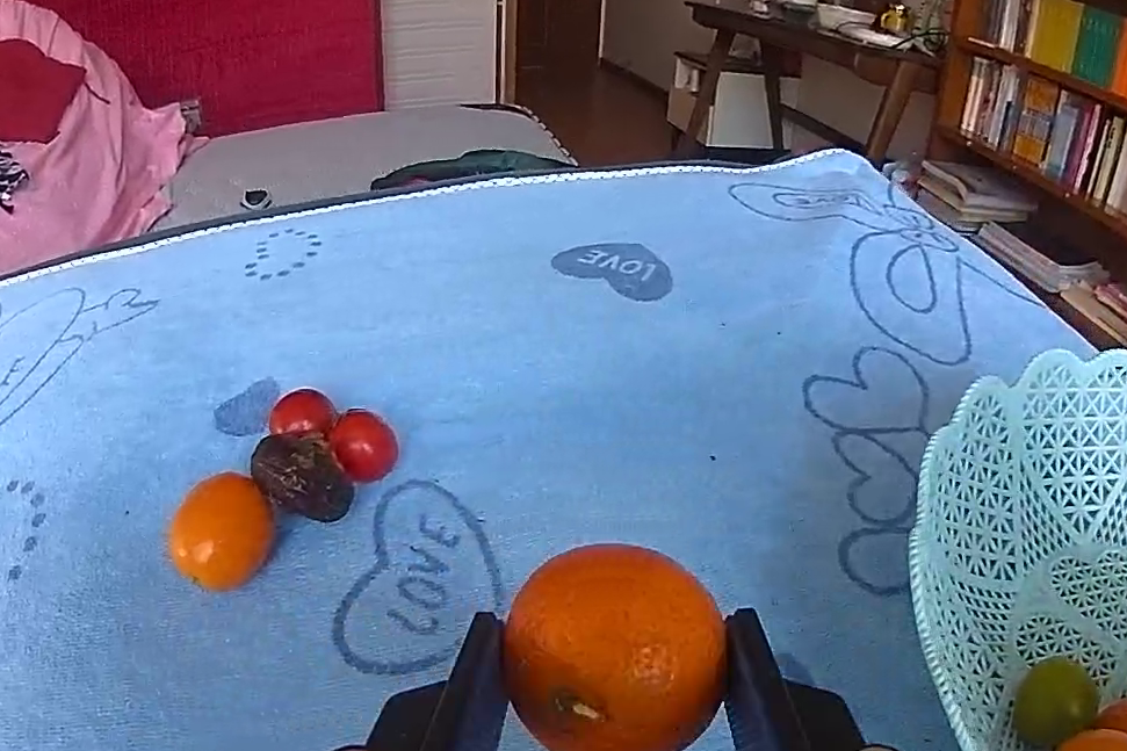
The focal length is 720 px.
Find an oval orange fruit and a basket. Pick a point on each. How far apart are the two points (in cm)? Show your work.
Oval orange fruit: at (612, 633), depth ≈ 10.5 cm
Basket: at (1096, 502), depth ≈ 24.8 cm
Offset in the image plane ≈ 20.0 cm
Depth offset = 24.8 - 10.5 = 14.3 cm
Straight-line distance = √(offset in the image plane² + depth offset²) = √(20.0² + 14.3²) = 24.6 cm
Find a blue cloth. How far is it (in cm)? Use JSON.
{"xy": [702, 366], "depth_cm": 33.3}
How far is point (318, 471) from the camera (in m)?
0.23
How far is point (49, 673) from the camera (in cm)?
17.6
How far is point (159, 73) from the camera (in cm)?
219.2
